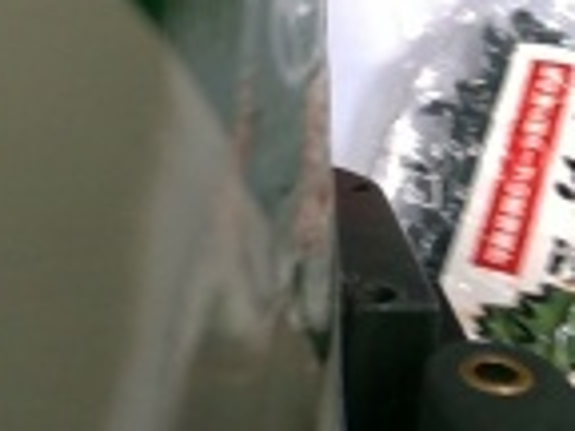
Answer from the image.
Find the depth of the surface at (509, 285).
Depth: 240 millimetres.

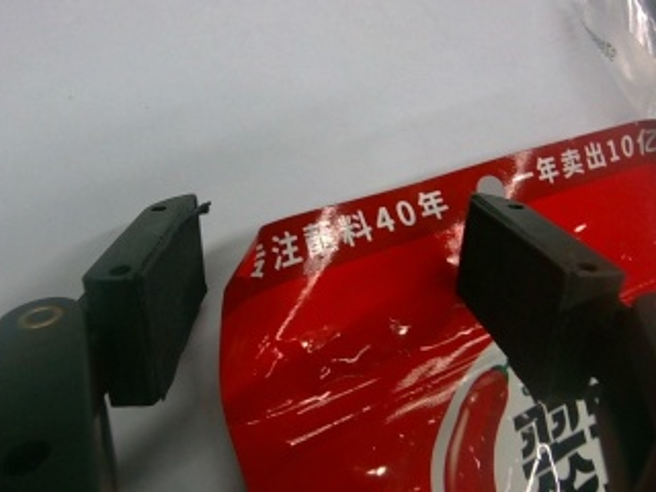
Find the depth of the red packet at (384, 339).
Depth: 96 millimetres.

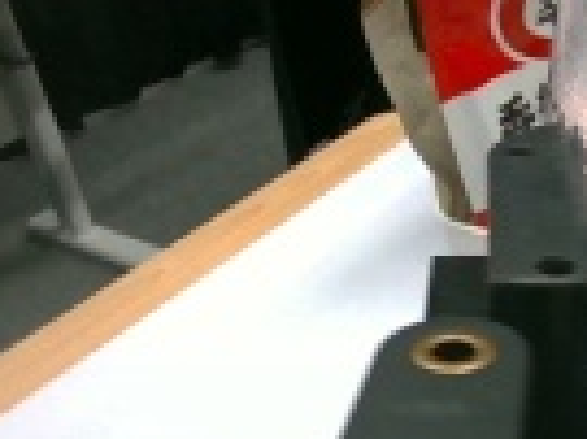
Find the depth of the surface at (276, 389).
Depth: 454 millimetres.

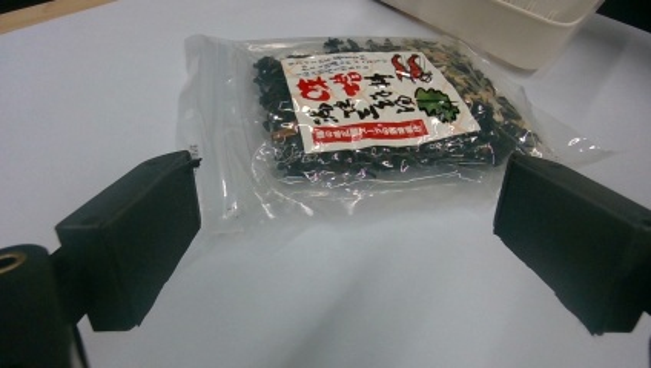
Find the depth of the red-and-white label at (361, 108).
Depth: 228 millimetres.

